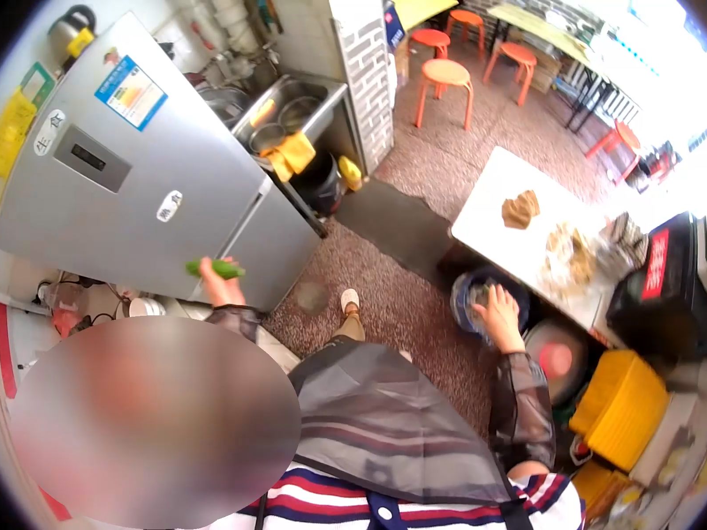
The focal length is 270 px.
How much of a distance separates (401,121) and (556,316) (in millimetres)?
1628

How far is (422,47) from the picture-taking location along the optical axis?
1802mm

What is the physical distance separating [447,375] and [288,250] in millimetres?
1123

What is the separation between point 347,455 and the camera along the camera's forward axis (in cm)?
20.2

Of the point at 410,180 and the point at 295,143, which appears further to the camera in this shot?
the point at 410,180

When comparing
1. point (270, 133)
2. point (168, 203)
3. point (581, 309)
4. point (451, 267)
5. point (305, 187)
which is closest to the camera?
point (168, 203)

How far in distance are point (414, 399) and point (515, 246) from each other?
777 mm

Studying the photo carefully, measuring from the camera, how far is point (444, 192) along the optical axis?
1498mm

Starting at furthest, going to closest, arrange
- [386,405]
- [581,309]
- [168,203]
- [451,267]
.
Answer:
[451,267], [581,309], [168,203], [386,405]

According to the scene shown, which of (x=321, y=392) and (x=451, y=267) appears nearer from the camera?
(x=321, y=392)

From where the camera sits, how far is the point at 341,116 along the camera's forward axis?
3.536 feet

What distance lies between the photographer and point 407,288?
141.1cm

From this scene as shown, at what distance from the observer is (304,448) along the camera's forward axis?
0.198m

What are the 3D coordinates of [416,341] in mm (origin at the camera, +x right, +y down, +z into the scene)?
(326, 398, 1354)

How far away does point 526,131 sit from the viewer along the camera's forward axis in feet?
4.960

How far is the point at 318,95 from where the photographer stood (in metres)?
0.962

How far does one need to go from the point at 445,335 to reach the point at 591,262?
2.698 feet

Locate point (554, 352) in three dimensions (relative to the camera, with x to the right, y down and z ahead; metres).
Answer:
(0.848, 0.368, 0.871)

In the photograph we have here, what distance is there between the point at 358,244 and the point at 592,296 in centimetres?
120.3

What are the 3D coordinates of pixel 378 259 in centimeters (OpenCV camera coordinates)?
(13.6, -3.2, 148.4)

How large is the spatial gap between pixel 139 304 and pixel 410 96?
2.081 m

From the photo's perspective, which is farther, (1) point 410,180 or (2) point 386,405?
(1) point 410,180

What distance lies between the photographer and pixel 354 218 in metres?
1.632
